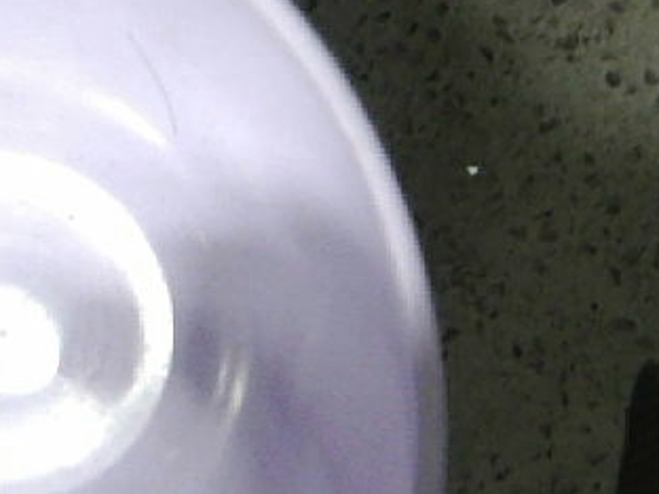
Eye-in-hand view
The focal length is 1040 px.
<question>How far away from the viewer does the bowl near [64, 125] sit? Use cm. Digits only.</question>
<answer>16</answer>
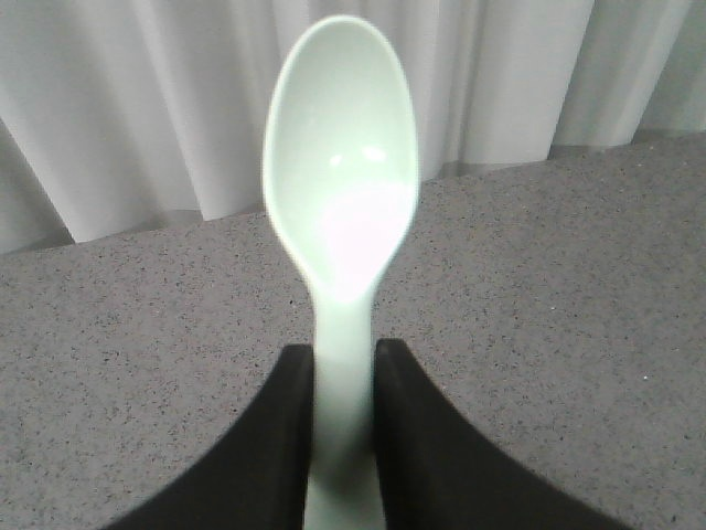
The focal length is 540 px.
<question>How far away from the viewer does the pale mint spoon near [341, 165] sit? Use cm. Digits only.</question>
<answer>13</answer>
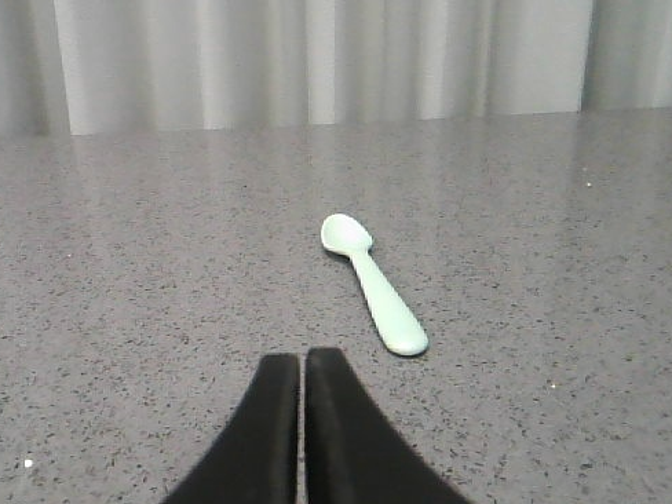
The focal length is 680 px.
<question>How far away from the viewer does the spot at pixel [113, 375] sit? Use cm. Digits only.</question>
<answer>33</answer>
